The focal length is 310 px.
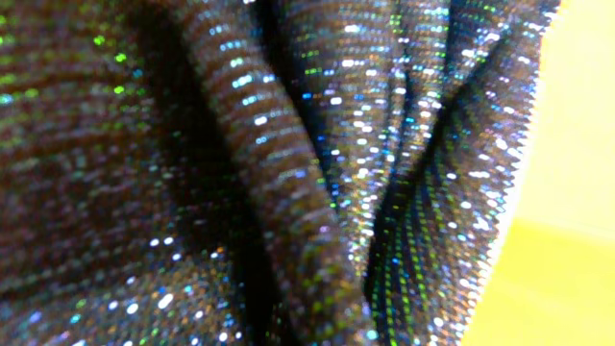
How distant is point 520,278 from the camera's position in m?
0.73

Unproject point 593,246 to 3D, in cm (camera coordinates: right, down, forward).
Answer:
(61.4, 15.7, 66.7)

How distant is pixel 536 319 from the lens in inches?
26.80

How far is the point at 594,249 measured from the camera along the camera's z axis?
2.180 feet

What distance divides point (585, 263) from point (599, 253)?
33 mm

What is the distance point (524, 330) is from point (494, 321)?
6.0 centimetres

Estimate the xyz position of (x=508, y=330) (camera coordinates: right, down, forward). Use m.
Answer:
(0.457, 0.358, 0.707)

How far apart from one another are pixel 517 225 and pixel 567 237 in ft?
0.34

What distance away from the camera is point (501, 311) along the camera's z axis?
0.73 meters

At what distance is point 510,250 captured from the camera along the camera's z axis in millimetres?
772

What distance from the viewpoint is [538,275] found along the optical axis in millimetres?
712

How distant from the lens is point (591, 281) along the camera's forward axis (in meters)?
0.65

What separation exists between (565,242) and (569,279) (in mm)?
81

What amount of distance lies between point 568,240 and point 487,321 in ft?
0.86

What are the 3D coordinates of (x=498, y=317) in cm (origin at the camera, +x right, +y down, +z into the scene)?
(44.8, 34.0, 73.1)

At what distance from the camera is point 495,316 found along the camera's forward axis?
736 mm

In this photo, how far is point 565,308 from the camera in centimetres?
65.6
